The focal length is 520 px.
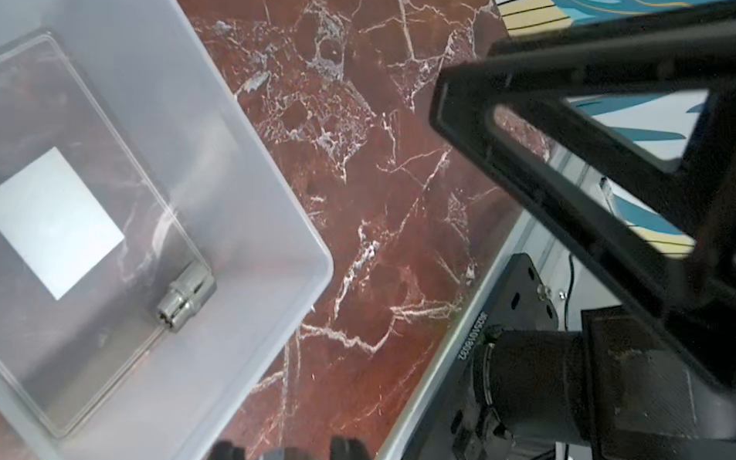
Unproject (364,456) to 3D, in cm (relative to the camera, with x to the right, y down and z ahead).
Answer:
(-0.2, 3.4, 9.0)

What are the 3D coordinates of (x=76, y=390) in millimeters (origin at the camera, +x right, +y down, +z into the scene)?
(-112, 58, 191)

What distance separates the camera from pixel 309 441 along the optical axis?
277mm

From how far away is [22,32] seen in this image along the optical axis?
7.01 inches

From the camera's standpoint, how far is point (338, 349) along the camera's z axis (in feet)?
0.986

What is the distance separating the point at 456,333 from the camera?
0.384 m

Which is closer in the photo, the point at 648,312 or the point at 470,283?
the point at 648,312

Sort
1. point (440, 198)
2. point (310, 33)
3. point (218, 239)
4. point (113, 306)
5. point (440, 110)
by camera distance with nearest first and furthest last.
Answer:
point (440, 110) < point (113, 306) < point (218, 239) < point (310, 33) < point (440, 198)

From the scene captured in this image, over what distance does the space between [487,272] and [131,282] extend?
0.286m

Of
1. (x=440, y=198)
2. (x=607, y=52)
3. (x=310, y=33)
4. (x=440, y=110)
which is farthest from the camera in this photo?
(x=440, y=198)

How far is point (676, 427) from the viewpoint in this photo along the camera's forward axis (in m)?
0.282

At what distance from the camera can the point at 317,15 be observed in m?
0.317

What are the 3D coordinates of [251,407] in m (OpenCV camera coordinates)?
(-0.058, 0.079, 0.253)

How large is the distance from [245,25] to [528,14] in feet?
1.245

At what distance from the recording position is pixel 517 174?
0.128 meters

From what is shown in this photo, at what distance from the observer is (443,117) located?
0.431 ft

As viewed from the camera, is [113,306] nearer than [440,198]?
Yes

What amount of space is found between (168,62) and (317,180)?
0.448 feet

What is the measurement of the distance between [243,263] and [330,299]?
0.083 meters

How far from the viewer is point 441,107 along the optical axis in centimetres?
13.1

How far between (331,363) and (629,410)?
5.85 inches

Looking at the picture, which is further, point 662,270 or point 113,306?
point 113,306

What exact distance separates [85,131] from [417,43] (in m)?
0.266
